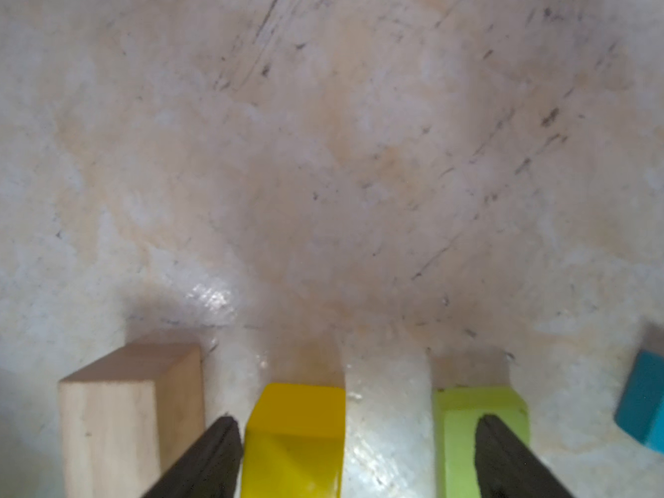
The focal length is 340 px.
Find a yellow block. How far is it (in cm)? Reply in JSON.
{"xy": [292, 469], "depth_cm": 9.6}
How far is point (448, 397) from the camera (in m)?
0.121
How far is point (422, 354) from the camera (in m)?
0.126
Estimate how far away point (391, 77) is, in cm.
12.0
